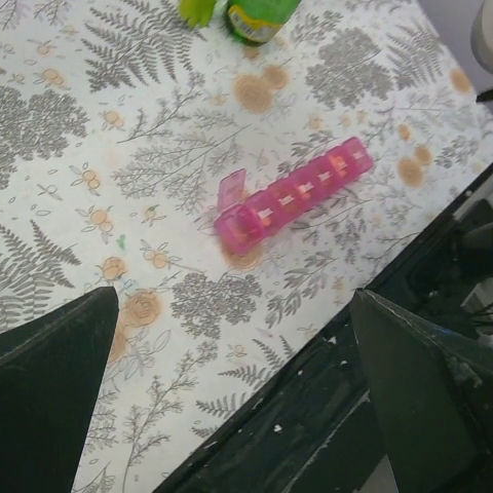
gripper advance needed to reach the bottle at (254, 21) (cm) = 35.2
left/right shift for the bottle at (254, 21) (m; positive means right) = 0.015
